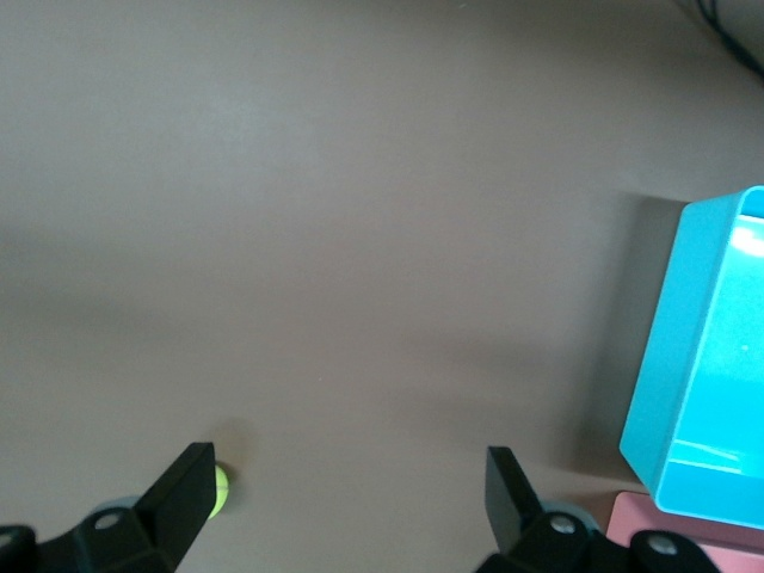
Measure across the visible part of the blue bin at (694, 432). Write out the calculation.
Actual size ~ 31.7 cm
Edge pixels: (692, 203), (692, 516)
Size in the image = 516 - 203 = 313 px
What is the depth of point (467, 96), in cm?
49.3
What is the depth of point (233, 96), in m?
0.500
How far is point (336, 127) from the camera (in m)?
0.502
